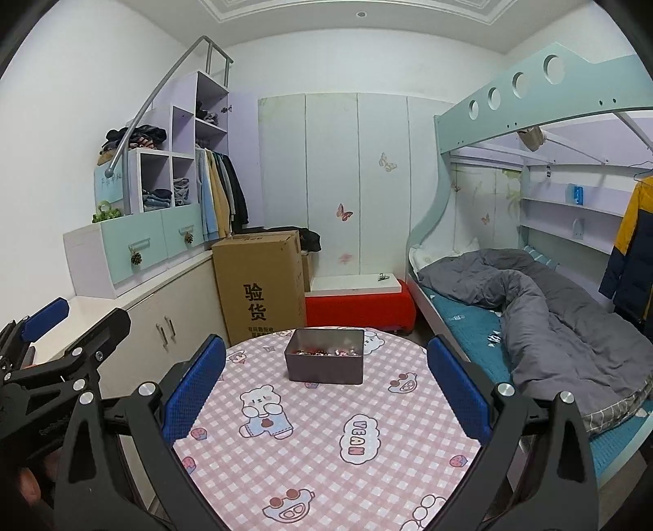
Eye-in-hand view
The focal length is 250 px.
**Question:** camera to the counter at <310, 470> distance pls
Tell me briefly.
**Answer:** Relative to the camera, the counter at <310, 470> sits at a depth of 0.255 metres.

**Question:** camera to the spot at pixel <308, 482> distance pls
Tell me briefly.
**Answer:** Relative to the camera, the spot at pixel <308, 482> sits at a depth of 0.235 metres.

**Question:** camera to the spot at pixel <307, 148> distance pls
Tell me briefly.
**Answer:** Relative to the camera, the spot at pixel <307, 148> sits at a depth of 1.730 metres.

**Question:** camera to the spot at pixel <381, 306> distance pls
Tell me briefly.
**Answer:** Relative to the camera, the spot at pixel <381, 306> sits at a depth of 1.662 metres.

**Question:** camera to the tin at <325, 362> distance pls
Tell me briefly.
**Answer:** Relative to the camera, the tin at <325, 362> sits at a depth of 0.419 metres.

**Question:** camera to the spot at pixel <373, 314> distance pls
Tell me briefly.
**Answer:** Relative to the camera, the spot at pixel <373, 314> sits at a depth of 1.683 metres.

